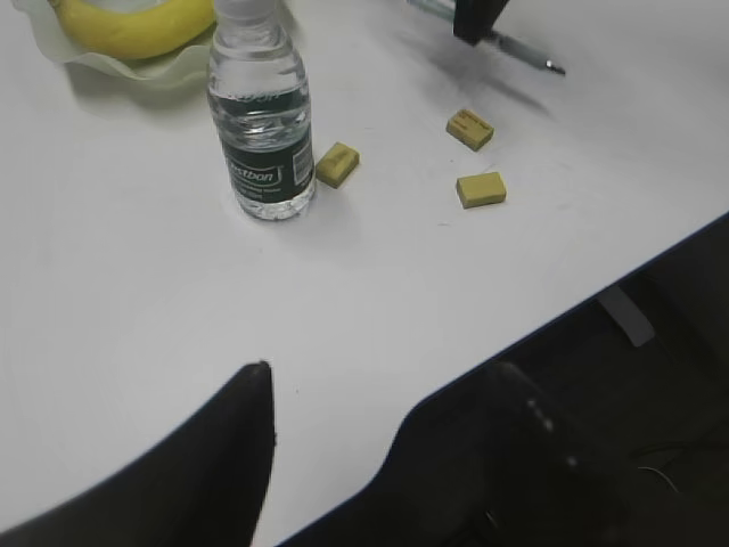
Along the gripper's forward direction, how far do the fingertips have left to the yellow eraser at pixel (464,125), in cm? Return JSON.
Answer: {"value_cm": 34.5}
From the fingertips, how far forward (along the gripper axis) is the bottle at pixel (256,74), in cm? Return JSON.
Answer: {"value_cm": 20.9}
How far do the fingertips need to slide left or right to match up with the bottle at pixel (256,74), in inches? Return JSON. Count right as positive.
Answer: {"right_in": -2.4}
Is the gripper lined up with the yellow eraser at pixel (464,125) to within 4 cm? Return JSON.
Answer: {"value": false}
